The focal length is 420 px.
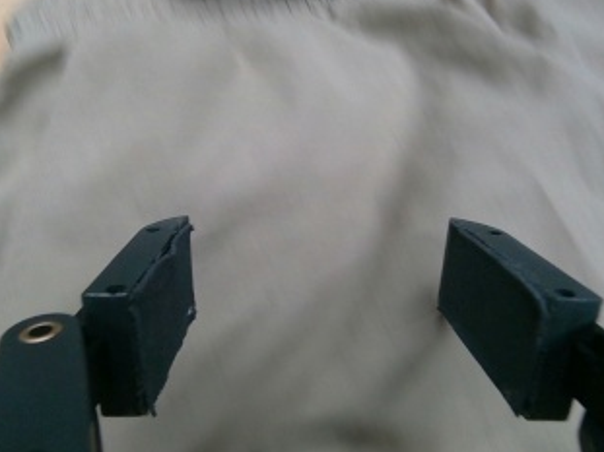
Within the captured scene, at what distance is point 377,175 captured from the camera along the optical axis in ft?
0.54

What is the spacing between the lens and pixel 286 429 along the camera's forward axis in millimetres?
119

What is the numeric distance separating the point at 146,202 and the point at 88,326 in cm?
8.7

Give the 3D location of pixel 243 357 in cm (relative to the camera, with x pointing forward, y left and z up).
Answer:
(12.6, 1.8, -4.0)

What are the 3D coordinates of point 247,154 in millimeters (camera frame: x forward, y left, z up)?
(163, 21, 28)

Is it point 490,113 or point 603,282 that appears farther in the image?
point 490,113

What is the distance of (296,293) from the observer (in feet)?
0.45

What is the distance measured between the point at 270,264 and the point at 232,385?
41 millimetres

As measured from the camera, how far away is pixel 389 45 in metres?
0.20

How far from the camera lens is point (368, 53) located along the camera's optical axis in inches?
7.73

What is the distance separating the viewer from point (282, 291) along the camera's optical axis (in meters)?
0.14

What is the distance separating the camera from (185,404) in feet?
0.35

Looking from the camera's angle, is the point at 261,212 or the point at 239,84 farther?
the point at 239,84

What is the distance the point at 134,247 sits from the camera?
0.274 feet

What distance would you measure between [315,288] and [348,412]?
0.130 ft

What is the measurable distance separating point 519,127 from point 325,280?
0.11m

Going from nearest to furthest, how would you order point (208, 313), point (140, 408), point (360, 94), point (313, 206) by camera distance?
1. point (140, 408)
2. point (208, 313)
3. point (313, 206)
4. point (360, 94)

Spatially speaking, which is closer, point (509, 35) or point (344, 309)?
point (344, 309)

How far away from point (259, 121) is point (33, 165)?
90 millimetres

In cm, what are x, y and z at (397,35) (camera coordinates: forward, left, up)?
(20.1, -4.5, 9.0)

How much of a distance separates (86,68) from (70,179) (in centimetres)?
6.3

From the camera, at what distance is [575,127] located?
0.18m

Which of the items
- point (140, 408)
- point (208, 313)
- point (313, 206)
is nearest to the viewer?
point (140, 408)
